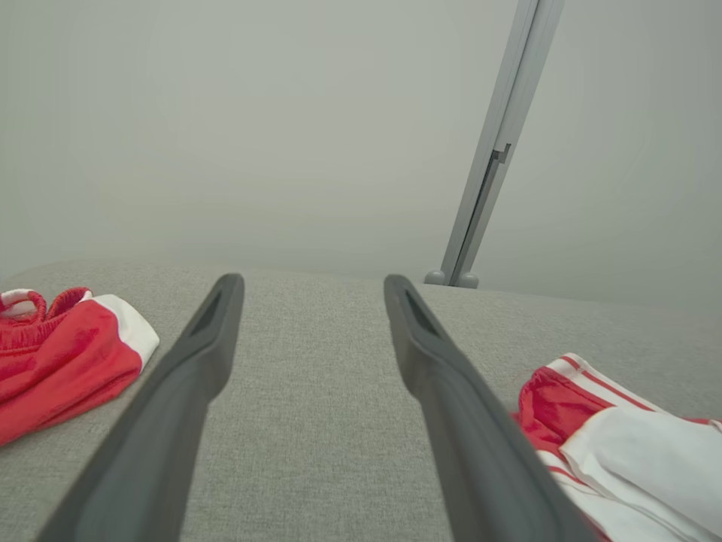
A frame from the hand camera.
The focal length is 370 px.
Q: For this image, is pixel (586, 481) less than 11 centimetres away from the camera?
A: no
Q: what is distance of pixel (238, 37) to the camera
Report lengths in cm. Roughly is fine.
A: About 54 centimetres.
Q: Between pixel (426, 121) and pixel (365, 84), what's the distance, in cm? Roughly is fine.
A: approx 12 centimetres
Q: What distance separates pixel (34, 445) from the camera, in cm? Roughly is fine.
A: Estimated at 20 centimetres.
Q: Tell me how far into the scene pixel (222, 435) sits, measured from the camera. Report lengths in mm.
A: It's about 229 millimetres away.
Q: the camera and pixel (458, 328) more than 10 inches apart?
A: yes
